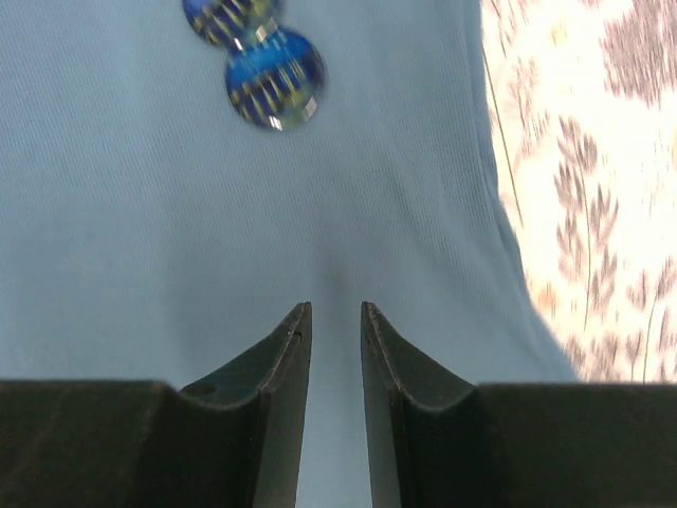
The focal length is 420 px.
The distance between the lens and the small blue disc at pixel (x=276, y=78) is 18.2 cm.
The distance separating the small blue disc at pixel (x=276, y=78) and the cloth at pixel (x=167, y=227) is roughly 8.3 cm.
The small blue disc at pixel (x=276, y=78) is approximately 4.4 cm in width.
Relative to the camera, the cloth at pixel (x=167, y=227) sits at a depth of 19.2 cm.
